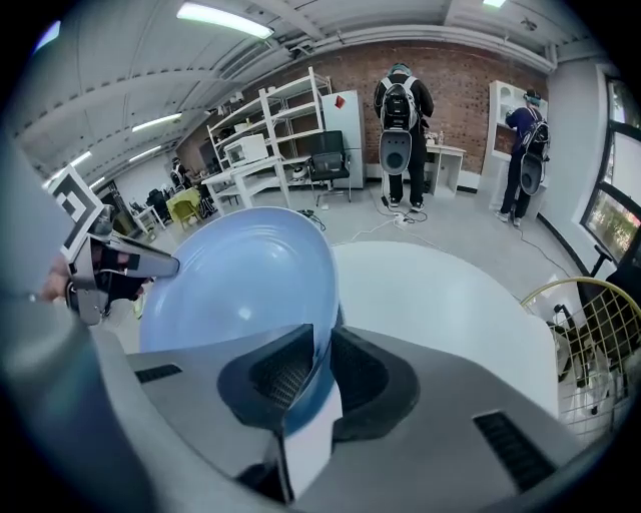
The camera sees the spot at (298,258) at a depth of 14.4 centimetres.
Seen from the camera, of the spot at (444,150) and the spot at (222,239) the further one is the spot at (444,150).
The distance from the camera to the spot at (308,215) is 164.8 centimetres.
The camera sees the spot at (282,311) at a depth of 13.5 centimetres.
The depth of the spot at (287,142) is 270.9 centimetres.
